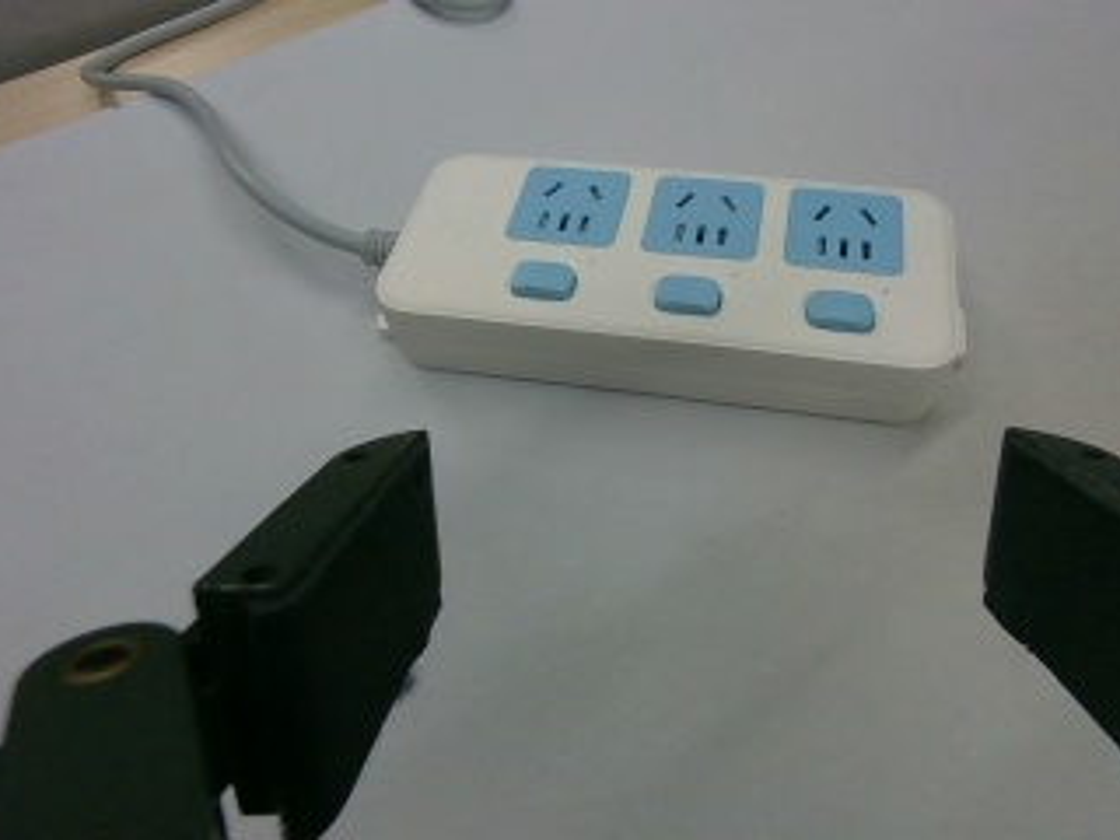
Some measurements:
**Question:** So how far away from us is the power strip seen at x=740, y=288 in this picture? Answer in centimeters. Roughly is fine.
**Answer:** The distance from the camera to the power strip seen at x=740, y=288 is 22 centimeters.

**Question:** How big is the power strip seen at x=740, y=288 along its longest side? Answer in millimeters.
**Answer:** The real-world length of the power strip seen at x=740, y=288 comes to approximately 164 millimeters.

